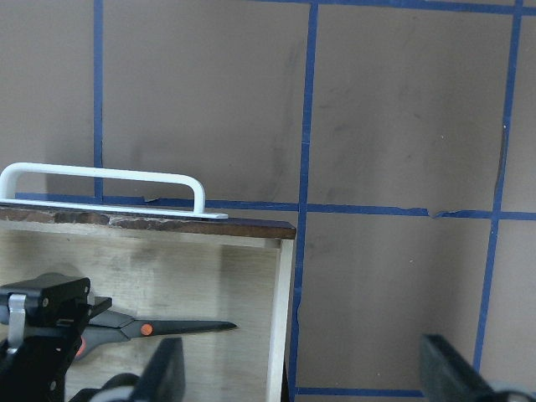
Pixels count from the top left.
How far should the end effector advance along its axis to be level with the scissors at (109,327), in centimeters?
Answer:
18.6 centimeters
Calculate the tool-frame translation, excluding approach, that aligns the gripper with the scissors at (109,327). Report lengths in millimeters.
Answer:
158 millimeters to the left / 73 millimeters down
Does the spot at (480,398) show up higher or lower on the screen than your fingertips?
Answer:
lower
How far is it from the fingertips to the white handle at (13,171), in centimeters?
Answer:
28.1 centimeters
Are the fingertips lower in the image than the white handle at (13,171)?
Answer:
yes
